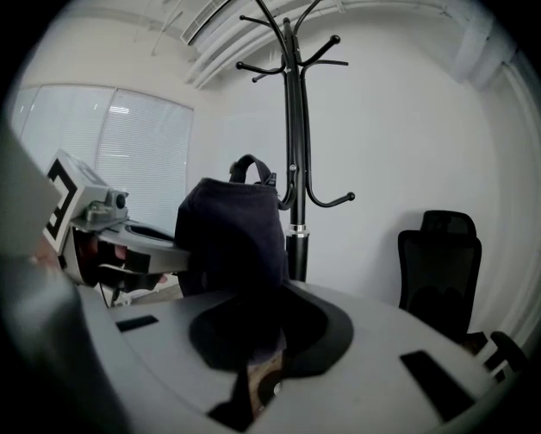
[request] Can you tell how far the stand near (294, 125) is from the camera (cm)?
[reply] about 22.6 cm
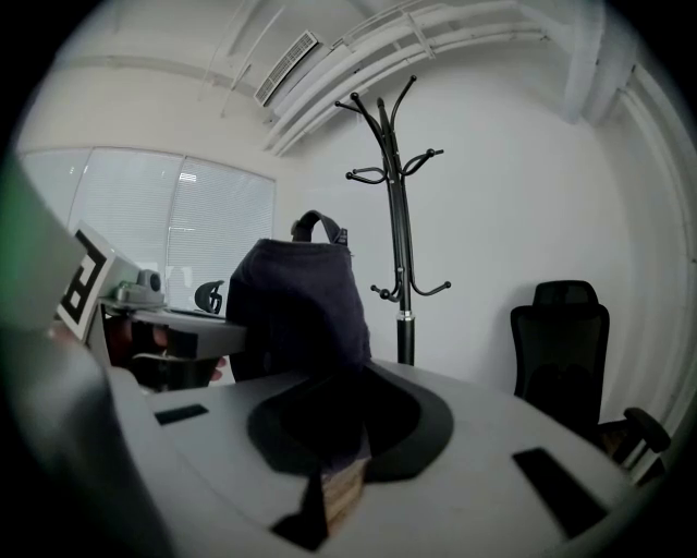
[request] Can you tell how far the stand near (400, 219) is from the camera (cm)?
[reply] about 41.4 cm
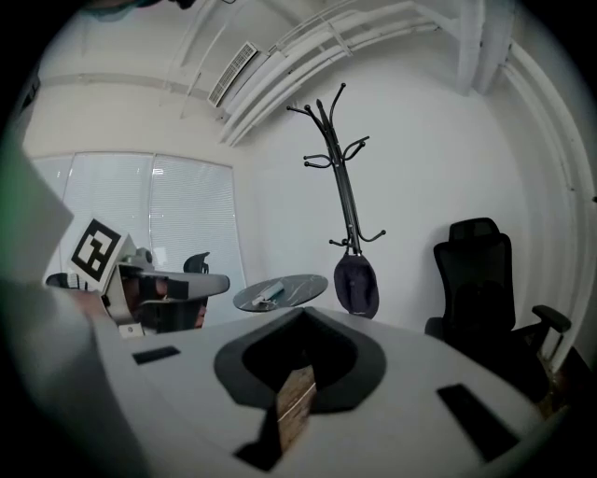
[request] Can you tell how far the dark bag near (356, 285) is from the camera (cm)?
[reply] about 42.1 cm
